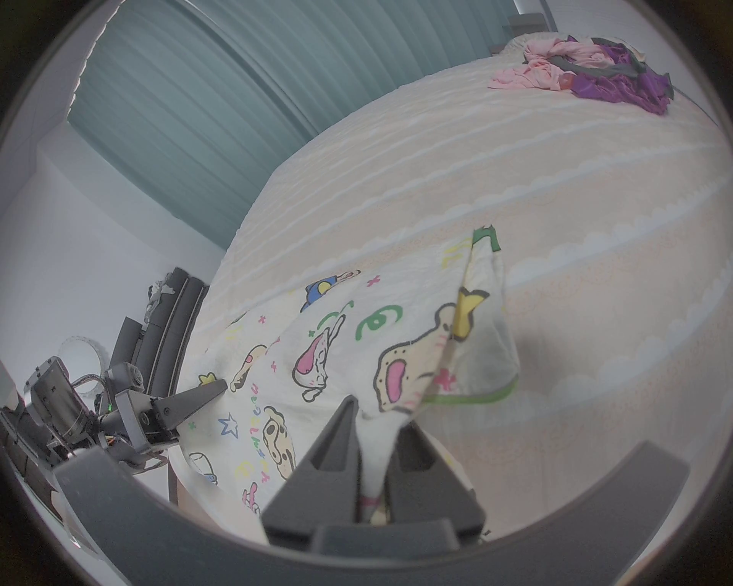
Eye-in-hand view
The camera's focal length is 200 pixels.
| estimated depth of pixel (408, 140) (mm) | 277 |
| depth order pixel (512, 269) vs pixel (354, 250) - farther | pixel (354, 250) |
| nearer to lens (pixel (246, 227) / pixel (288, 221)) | pixel (288, 221) |
